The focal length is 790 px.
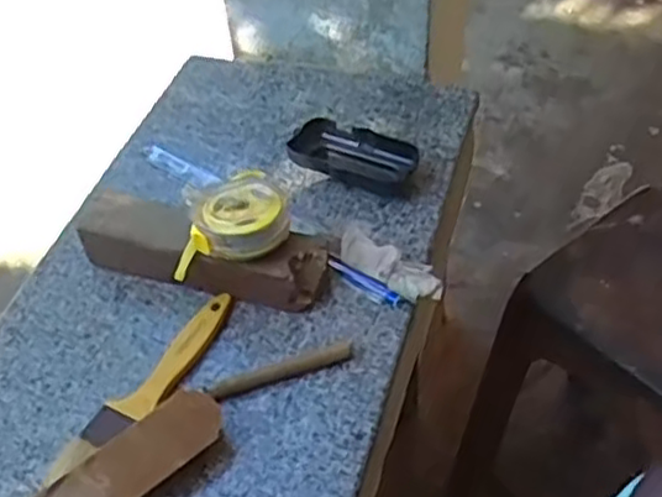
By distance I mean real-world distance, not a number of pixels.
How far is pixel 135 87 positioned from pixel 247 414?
1.40 metres

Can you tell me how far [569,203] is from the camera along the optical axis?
1527mm

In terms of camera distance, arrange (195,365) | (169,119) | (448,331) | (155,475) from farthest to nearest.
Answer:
(448,331), (169,119), (195,365), (155,475)

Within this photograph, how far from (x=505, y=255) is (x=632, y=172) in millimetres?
334

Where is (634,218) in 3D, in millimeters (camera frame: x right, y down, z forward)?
(332, -33, 867)

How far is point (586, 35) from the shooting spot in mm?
2046

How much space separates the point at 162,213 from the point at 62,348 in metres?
0.12

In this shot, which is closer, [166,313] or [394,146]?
[166,313]

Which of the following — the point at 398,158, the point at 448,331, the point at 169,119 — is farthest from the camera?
the point at 448,331

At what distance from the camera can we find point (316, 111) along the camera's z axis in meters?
0.74

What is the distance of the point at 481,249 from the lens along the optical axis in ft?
4.76

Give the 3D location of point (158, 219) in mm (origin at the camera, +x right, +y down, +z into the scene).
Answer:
(-125, -21, 575)

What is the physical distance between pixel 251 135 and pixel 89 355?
0.26 meters

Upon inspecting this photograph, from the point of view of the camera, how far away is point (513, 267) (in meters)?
1.44

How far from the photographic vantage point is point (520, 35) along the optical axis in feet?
7.38

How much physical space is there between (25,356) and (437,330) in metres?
0.86

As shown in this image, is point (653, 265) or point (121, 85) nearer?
point (653, 265)

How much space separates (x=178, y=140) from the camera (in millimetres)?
724

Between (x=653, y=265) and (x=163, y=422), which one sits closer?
(x=163, y=422)

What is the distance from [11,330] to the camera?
0.59 metres

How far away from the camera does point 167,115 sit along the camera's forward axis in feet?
2.46

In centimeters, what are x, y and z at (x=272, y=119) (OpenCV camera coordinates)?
(-5.5, -12.0, 73.6)

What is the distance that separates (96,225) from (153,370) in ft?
0.41
